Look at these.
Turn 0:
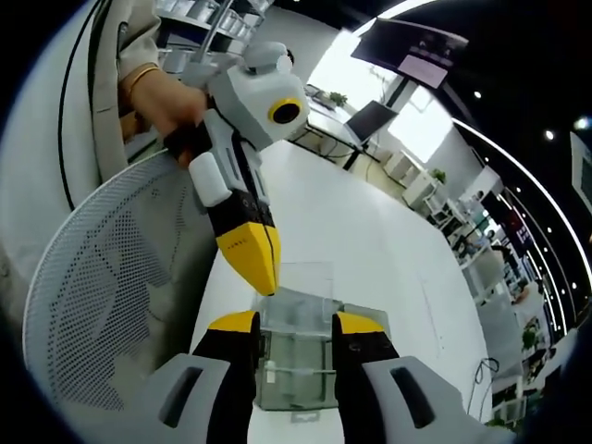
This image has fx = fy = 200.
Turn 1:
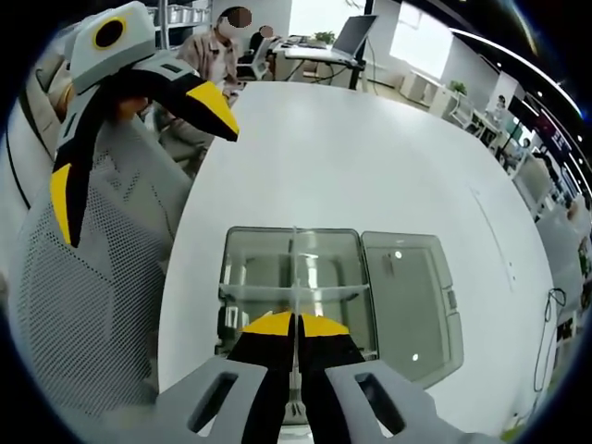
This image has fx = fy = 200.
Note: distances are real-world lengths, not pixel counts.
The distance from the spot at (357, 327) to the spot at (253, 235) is 12.3 centimetres.
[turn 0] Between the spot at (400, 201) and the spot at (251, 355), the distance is 399.5 centimetres.
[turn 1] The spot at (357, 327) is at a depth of 15.1 centimetres.
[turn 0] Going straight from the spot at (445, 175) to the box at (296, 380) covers 458.2 centimetres.
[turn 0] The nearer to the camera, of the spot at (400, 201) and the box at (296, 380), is the box at (296, 380).
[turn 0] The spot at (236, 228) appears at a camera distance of 9.1 centimetres.
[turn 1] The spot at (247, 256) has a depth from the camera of 19.6 centimetres.
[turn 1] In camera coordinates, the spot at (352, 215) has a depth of 23.9 centimetres.
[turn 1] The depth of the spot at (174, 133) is 89.3 centimetres.
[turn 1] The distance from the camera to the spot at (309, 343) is 7.4 centimetres.
